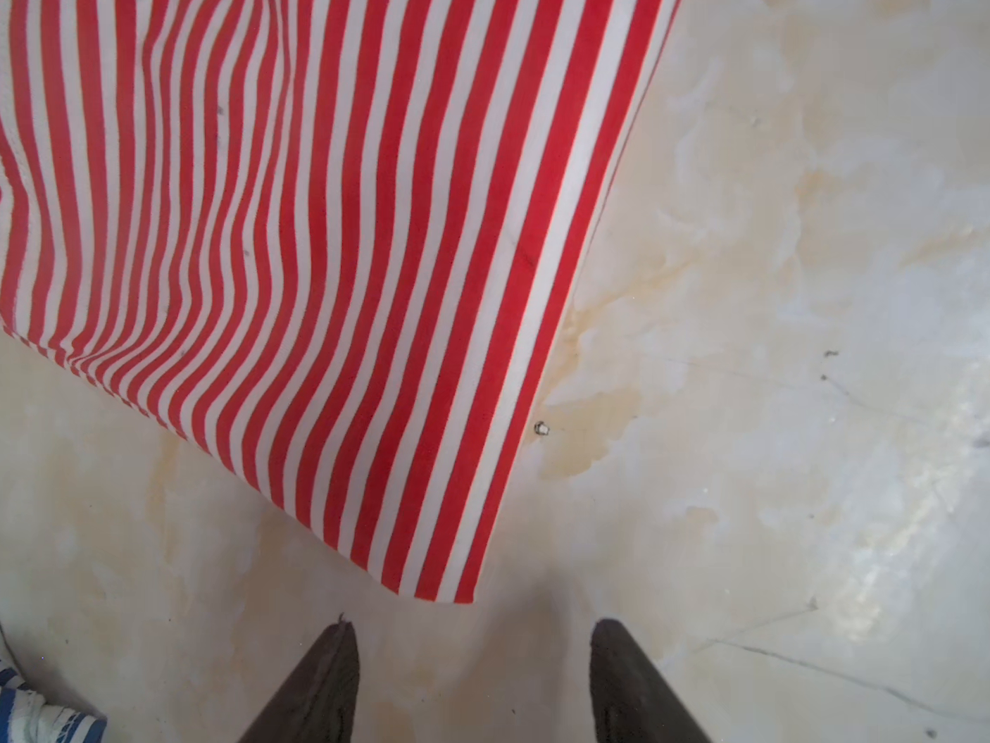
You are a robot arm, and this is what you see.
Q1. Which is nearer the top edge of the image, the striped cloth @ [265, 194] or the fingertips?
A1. The striped cloth @ [265, 194] is closer to the top edge than the fingertips.

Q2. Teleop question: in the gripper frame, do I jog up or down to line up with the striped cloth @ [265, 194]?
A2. Shift up.

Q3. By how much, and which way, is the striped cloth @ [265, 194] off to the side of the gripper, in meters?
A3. My estimate is 0.058 m left.

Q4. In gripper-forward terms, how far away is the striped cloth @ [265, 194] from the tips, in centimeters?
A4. 9.1 cm or so.

